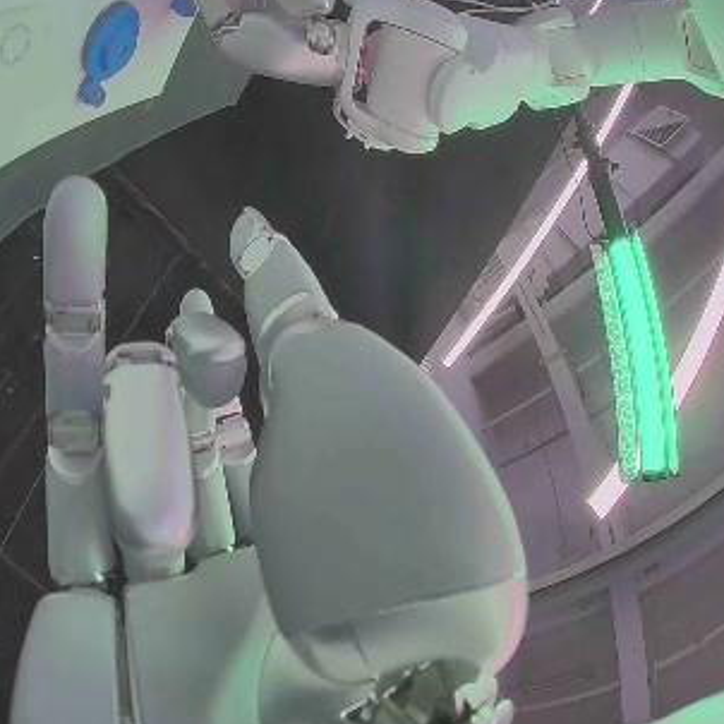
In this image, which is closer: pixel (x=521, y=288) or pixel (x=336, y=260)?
pixel (x=336, y=260)
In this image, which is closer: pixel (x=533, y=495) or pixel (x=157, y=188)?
pixel (x=157, y=188)
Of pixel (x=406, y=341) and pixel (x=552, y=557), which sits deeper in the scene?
pixel (x=552, y=557)
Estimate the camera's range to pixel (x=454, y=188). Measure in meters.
1.19m
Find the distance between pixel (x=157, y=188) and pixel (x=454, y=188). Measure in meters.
1.08m
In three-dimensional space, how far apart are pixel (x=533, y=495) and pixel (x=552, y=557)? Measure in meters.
0.47m
